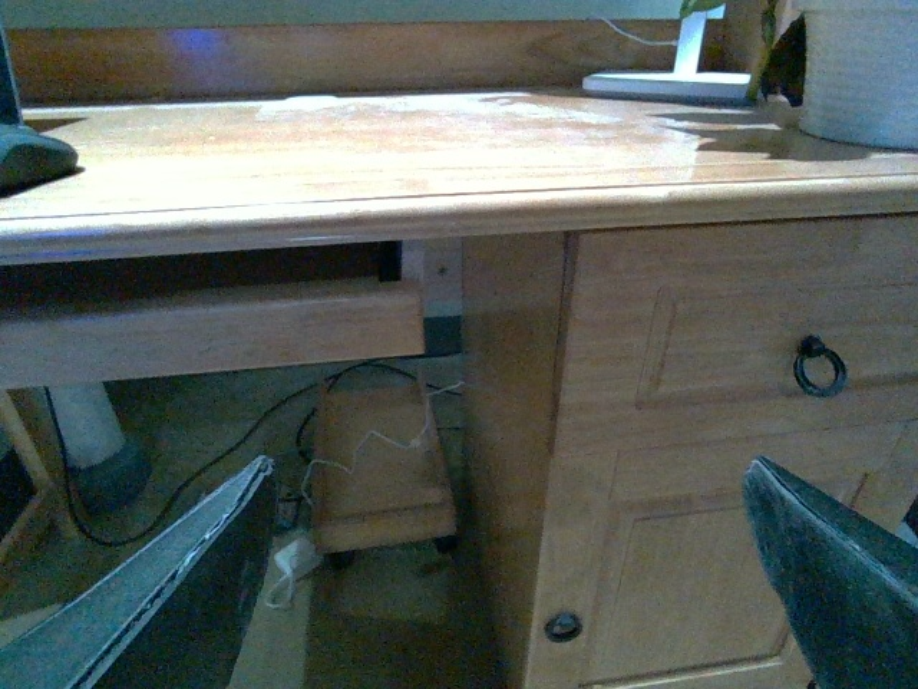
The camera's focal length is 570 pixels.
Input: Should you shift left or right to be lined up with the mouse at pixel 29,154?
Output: left
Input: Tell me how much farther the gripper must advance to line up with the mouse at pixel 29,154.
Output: 295mm
